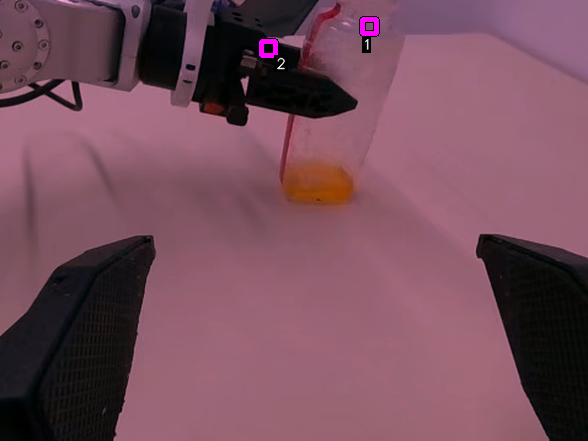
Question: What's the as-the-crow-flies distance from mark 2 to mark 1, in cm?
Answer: approximately 6.5 cm

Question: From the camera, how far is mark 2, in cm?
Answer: approximately 31.0 cm

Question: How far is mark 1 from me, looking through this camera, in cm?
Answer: approximately 30.1 cm

